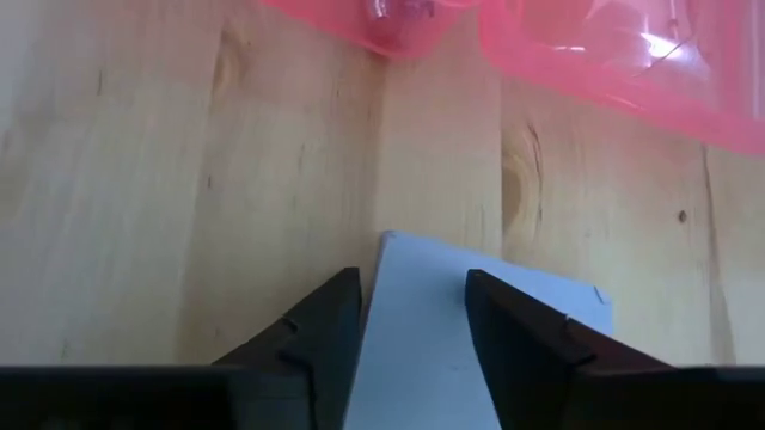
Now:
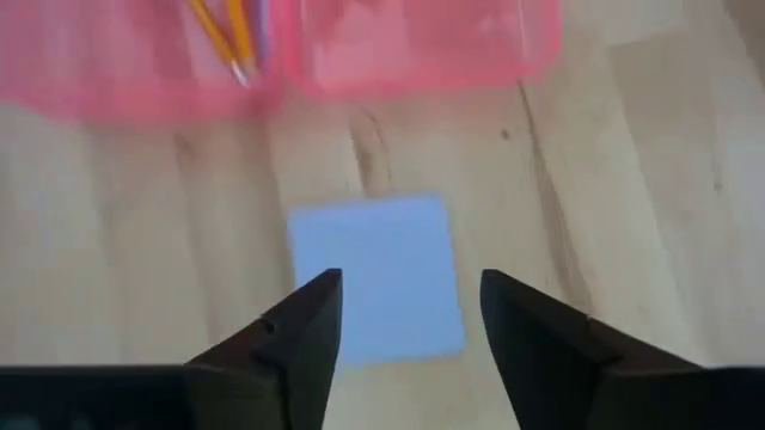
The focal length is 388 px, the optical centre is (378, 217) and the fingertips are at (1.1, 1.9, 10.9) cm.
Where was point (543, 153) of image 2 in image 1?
[719, 256]
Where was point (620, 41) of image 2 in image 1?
out of view
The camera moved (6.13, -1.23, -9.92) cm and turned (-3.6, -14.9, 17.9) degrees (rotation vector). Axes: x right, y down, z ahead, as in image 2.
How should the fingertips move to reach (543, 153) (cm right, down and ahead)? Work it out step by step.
In image 1: (719, 256)
Lens distortion: small
Without the rotation = (719, 256) rotated by (3.6, 14.9, -17.9) degrees = (948, 77)
Disparity in x = 948 - 543 = 405 px
Pixels from centre = 948 - 378 = 570 px
Depth = (focal length * move right - pixels from centre * move ahead) / disparity = (388 * 6.13 - 570 * (-9.92)) / 405 = (2378.44 - (-5654.4)) / 405 = 8032.84 / 405 = 19.8 cm
Right of the camera = (x - centre x) * depth / focal length = (543 - 378) * 19.8 / 388 = 8.4 cm
Down from the camera = (y - centre y) * depth / focal length = (153 - 217) * 19.8 / 388 = -3.3 cm
Offset = (right, down, depth) - fingertips = (8.4, -3.3, 19.8) - (1.1, 1.9, 10.9) = (7.3, -5.2, 8.9) cm
Between the fingers? no
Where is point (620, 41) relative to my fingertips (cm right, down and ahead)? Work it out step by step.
In image 1: out of view, so can't triangulate
Estimated depth ~ 20.0 cm
Right of the camera ~ 12.7 cm
Down from the camera ~ -9.2 cm
Offset = (right, down, depth) - fingertips = (12.7, -9.2, 20.0) - (1.1, 1.9, 10.9) = (11.6, -11.1, 9.1) cm
Between the fingers? no
